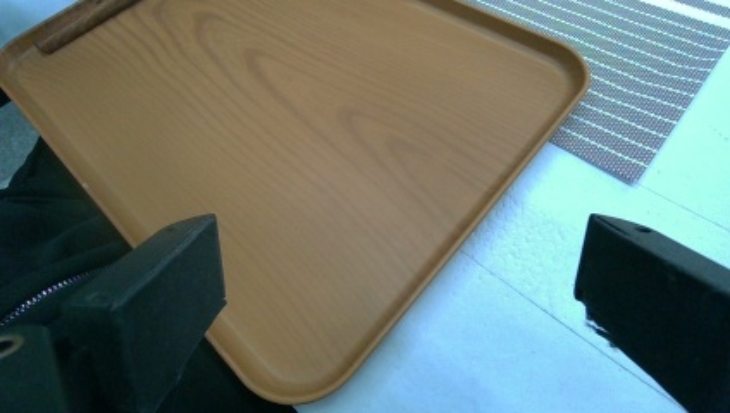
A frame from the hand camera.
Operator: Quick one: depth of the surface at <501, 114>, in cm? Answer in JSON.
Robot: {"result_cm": 22.8}
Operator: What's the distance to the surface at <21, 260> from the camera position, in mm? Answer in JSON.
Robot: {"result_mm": 200}
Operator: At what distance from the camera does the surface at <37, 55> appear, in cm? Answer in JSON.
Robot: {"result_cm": 30.6}
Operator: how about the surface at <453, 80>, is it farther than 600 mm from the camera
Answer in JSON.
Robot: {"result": false}
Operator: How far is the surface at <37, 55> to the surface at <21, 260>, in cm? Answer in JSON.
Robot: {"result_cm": 20.5}
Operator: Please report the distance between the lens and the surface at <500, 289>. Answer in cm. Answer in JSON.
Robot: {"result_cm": 18.2}
